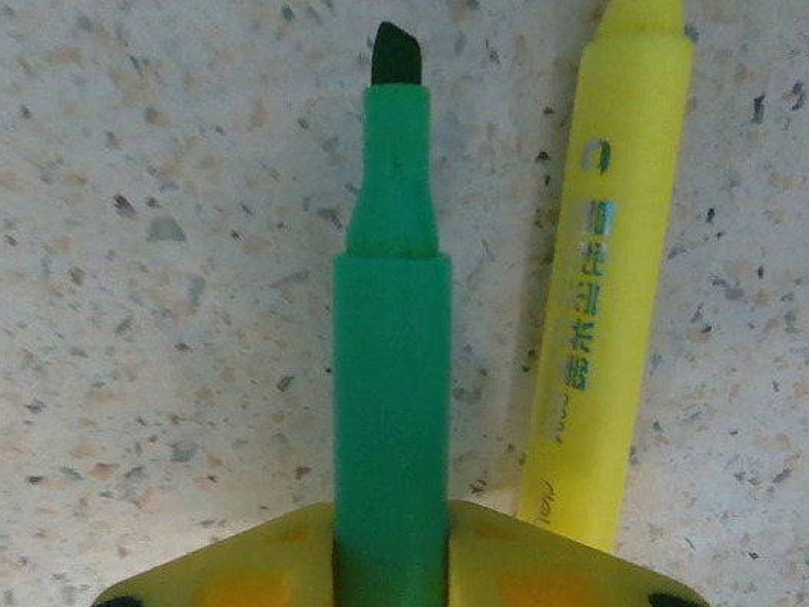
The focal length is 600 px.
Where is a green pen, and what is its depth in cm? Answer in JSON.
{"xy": [390, 365], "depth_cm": 7.2}
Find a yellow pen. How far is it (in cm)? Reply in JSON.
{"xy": [634, 69], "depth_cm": 7.8}
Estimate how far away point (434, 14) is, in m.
0.09
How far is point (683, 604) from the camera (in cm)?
6.1
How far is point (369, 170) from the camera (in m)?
0.07
